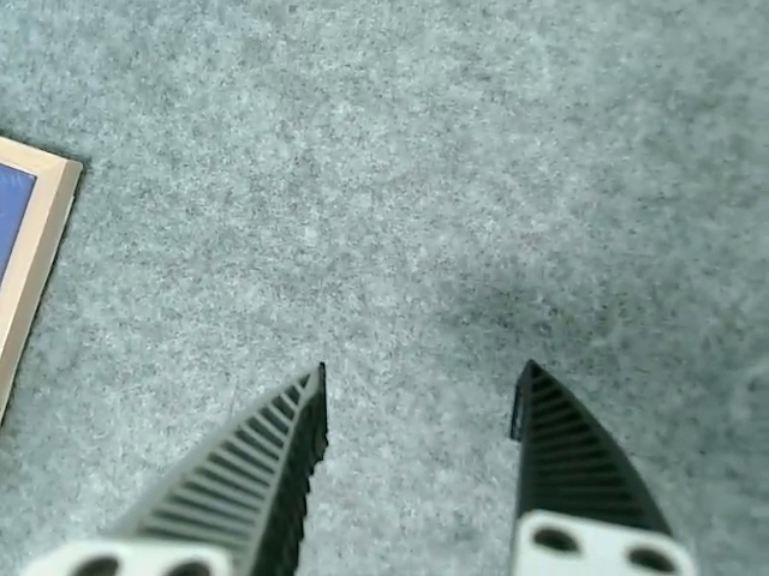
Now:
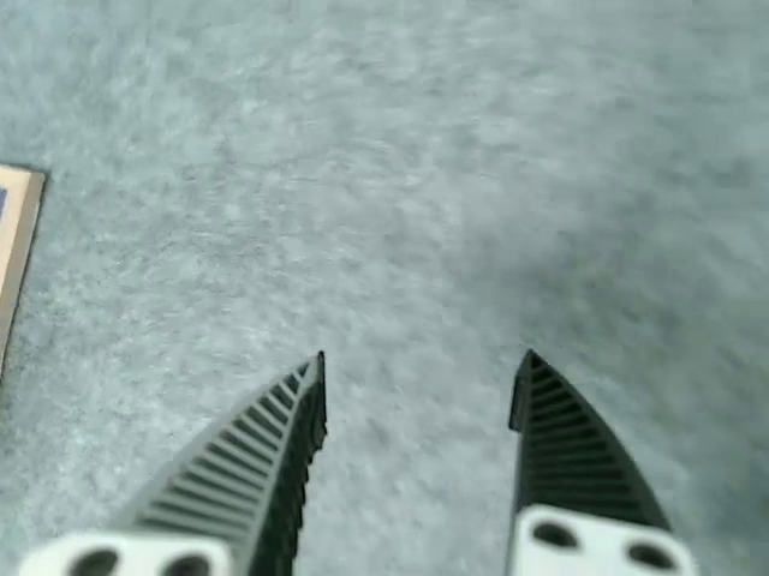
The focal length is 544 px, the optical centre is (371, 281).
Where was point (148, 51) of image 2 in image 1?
[222, 27]
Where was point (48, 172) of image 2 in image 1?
[87, 160]
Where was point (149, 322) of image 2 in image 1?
[193, 353]
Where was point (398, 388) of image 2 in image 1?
[489, 469]
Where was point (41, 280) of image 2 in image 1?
[68, 288]
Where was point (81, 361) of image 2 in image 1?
[106, 391]
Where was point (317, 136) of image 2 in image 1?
[420, 153]
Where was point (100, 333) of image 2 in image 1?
[132, 360]
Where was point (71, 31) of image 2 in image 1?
out of view
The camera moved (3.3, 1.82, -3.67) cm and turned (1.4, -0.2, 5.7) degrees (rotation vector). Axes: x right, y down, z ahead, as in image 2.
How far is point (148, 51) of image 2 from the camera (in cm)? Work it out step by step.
Same point in image 1: (222, 27)
Lens distortion: small
With the camera's turn undone = (222, 27) rotated by (-1.4, 0.2, -5.7) degrees = (202, 59)
Disparity in x = 202 - 148 = 54 px
Pixels from centre = 202 - 371 = -169 px
Depth = (focal length * move right - pixels from centre * move ahead) / disparity = (544 * 3.3 - (-169) * (-3.67)) / 54 = (1795.2 - 620.23) / 54 = 1174.97 / 54 = 21.8 cm
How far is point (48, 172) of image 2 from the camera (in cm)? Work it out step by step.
Same point in image 1: (87, 160)
Lens distortion: small
With the camera's turn undone = (87, 160) rotated by (-1.4, 0.2, -5.7) degrees = (81, 203)
Disparity in x = 81 - 48 = 33 px
Pixels from centre = 81 - 371 = -290 px
Depth = (focal length * move right - pixels from centre * move ahead) / disparity = (544 * 3.3 - (-290) * (-3.67)) / 33 = (1795.2 - 1064.3) / 33 = 730.9 / 33 = 22.1 cm
